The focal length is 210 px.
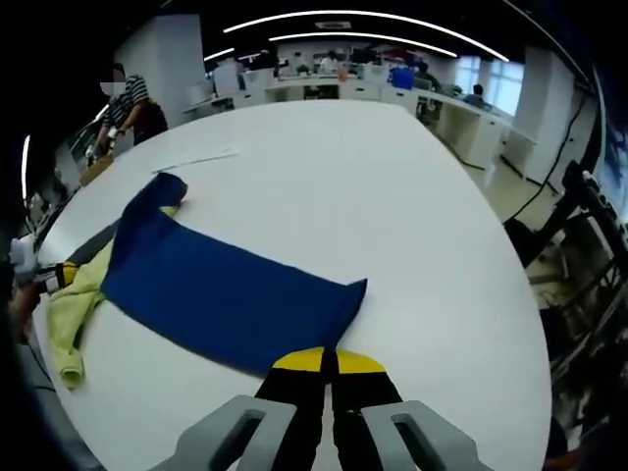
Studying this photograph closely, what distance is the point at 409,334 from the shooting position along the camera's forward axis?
0.141m

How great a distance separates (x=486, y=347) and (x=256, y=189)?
31.9 cm

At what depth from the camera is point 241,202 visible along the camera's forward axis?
25.0 cm

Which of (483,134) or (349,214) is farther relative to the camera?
(483,134)

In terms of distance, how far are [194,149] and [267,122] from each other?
22.3 centimetres

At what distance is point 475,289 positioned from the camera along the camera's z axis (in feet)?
0.525

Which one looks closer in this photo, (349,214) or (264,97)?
(349,214)

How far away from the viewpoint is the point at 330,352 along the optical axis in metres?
0.109

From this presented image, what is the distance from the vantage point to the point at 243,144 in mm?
393

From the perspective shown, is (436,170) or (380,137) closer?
(436,170)

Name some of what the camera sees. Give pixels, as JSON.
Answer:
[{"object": "striped shirt", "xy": [128, 109]}]

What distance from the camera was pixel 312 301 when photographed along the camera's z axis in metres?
0.153

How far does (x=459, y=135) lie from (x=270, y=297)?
301.8 cm

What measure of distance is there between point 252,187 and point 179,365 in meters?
0.238

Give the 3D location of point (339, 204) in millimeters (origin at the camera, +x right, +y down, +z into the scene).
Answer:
(17, -57, 238)

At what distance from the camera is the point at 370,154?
1.085ft

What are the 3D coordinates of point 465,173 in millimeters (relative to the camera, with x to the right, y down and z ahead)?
(265, -151, 306)

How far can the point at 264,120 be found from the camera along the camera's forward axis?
525mm
